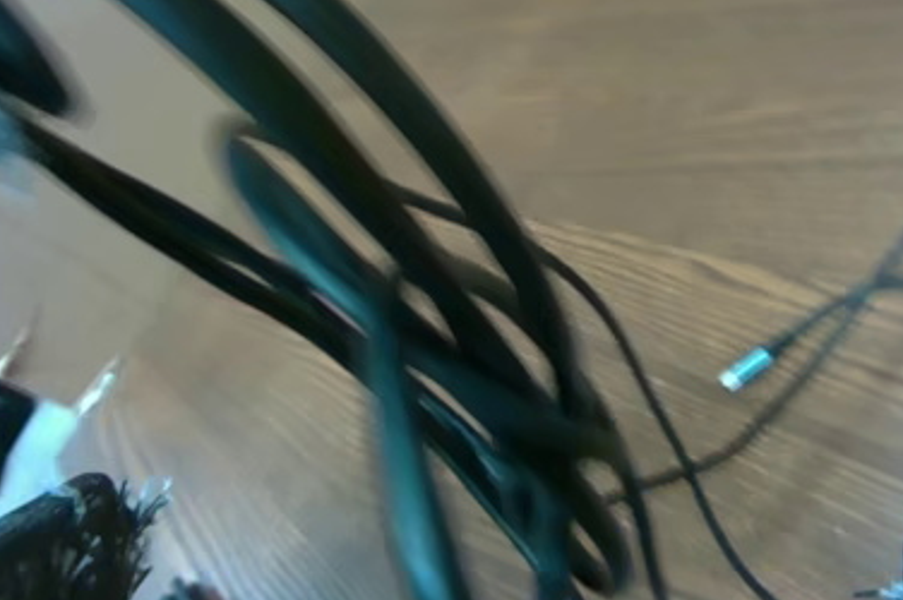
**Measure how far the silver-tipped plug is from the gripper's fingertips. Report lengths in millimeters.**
345 mm.

